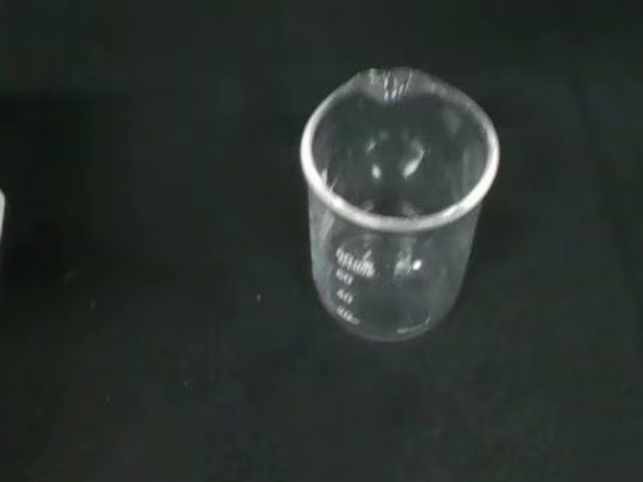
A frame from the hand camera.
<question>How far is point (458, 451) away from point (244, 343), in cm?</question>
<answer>~7.6 centimeters</answer>
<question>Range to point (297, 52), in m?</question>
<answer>~0.364 meters</answer>
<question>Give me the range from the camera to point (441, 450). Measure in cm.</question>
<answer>~27.9 centimeters</answer>
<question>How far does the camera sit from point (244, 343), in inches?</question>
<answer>~11.7 inches</answer>
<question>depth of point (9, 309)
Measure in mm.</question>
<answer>~305 millimeters</answer>
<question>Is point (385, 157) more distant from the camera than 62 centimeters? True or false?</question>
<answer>False</answer>
